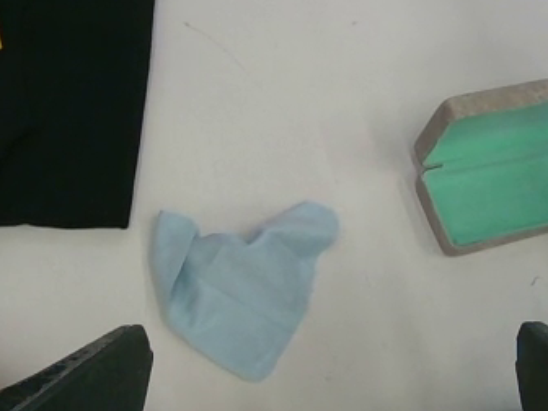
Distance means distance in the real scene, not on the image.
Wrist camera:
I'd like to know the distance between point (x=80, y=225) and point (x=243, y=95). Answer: Around 150 millimeters.
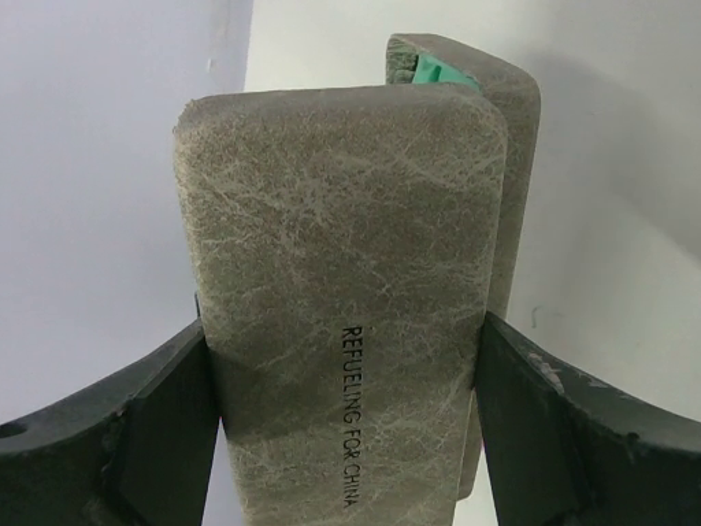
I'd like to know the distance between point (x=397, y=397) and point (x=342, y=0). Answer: Around 277 millimeters.
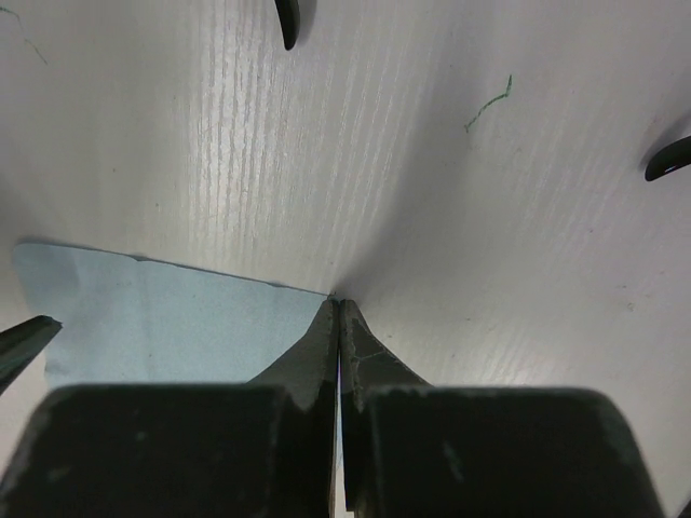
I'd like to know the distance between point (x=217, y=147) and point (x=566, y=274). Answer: Around 116 millimeters.
